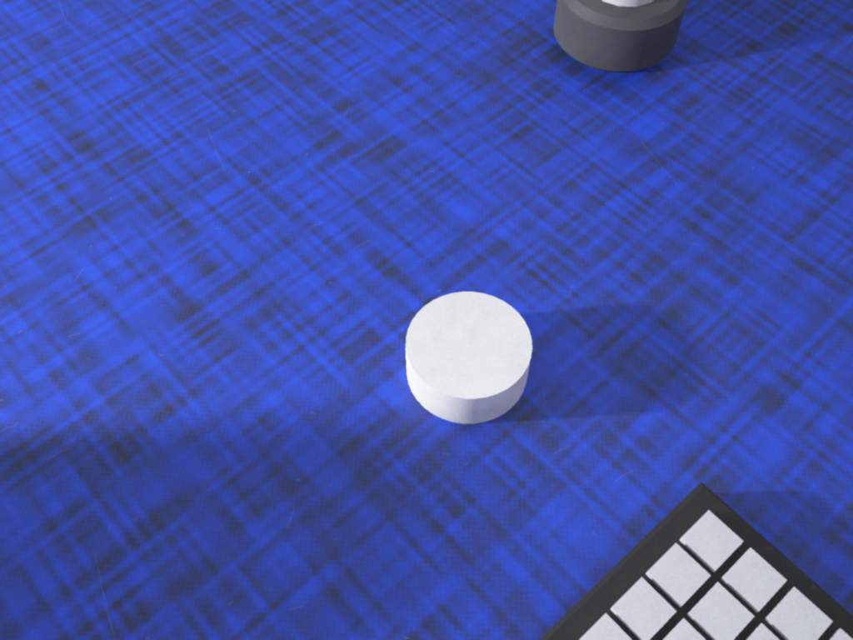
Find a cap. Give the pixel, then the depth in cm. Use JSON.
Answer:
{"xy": [467, 357], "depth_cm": 35.1}

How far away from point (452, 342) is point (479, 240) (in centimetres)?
7.7

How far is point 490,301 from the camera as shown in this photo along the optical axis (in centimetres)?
36.6

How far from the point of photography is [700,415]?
36.0 centimetres

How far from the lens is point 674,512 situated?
1.059 feet

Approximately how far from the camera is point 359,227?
41.8 cm

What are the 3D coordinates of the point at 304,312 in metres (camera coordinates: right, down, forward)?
(-0.056, -0.004, 0.390)

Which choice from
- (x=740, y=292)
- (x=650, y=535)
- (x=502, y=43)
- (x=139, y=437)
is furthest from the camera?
(x=502, y=43)

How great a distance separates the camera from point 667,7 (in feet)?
1.500

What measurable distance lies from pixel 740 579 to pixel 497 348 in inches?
4.92

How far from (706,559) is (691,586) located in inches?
0.47

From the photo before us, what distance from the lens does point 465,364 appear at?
349mm

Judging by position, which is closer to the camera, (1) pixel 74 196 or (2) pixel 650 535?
(2) pixel 650 535

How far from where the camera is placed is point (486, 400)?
34.3 cm

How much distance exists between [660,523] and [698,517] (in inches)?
0.56

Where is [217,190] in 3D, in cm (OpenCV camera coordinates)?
(-10.5, -6.5, 43.2)

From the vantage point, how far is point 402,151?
44.7 centimetres

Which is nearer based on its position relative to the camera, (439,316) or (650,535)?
(650,535)
